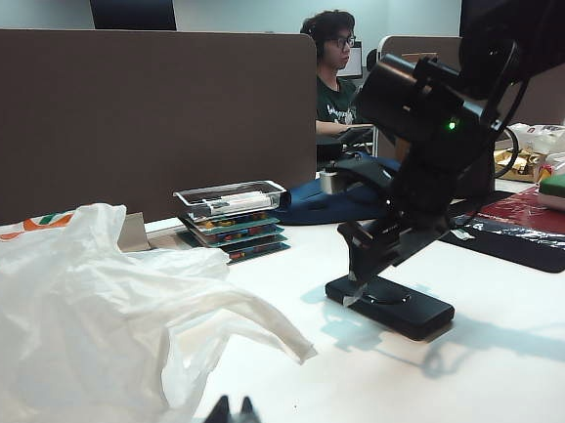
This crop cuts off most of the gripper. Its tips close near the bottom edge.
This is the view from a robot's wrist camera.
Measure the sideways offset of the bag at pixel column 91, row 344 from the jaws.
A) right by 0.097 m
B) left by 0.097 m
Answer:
B)
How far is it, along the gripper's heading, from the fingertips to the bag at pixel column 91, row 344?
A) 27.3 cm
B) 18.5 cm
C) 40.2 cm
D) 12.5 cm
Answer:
D)
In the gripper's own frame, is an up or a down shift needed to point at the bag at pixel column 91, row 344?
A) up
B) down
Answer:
B)
